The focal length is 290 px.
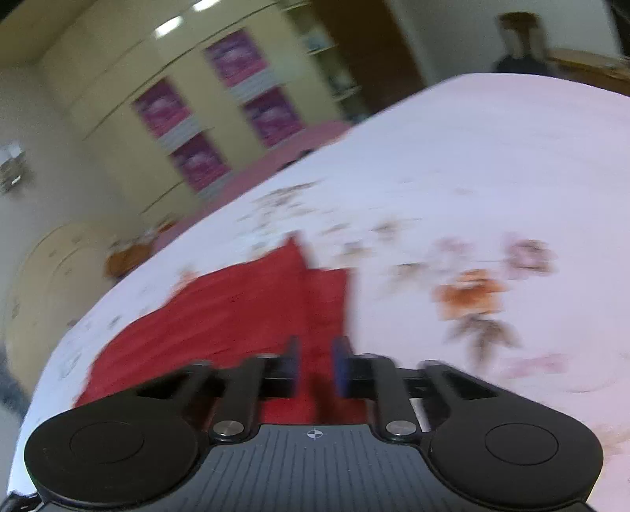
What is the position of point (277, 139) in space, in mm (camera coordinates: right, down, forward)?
(-349, -1159, 2341)

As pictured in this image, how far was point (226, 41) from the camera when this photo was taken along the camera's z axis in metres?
1.73

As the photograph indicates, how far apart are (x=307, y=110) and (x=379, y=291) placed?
2417 mm

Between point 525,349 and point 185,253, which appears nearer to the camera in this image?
point 525,349

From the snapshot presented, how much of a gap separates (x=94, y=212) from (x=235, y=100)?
4.733 feet

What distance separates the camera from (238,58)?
1.85 metres

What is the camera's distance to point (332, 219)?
1.391ft

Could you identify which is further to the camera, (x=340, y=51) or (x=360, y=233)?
(x=340, y=51)

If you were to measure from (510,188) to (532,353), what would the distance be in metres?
0.22

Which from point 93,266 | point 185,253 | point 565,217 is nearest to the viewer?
point 565,217

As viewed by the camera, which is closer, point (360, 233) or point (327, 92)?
point (360, 233)

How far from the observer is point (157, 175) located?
7.410 feet

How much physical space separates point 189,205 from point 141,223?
0.49 meters

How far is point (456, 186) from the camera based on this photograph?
1.127 feet

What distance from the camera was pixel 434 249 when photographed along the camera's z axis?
29.0 centimetres

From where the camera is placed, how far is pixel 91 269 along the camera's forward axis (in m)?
1.53

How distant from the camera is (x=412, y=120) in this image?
57.2 cm

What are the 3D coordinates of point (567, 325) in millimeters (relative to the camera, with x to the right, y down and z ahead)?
(190, 39, 163)

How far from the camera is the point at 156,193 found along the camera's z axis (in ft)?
7.72

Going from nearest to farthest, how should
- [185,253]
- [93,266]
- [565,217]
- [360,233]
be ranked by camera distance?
[565,217]
[360,233]
[185,253]
[93,266]

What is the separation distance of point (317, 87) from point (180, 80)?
3.789 ft

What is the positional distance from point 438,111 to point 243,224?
1.630 feet

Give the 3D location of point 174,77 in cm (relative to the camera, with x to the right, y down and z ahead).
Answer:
(-116.9, -160.6, 180.3)
